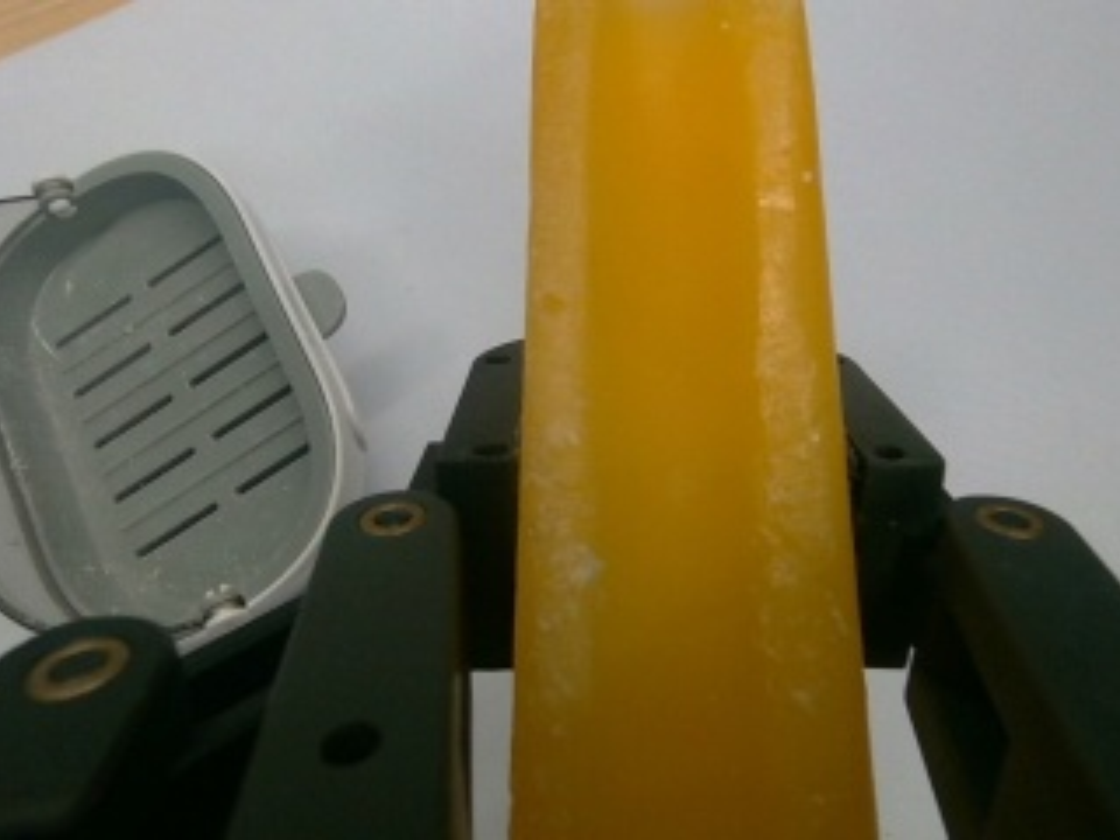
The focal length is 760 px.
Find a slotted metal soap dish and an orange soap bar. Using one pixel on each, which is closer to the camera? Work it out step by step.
Slotted metal soap dish: at (127, 418), depth ≈ 19.8 cm
Orange soap bar: at (687, 631), depth ≈ 6.9 cm
Depths: 6.9 < 19.8
Answer: orange soap bar
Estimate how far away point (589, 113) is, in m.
0.08
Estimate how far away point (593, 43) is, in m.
0.08
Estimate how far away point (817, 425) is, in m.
0.07
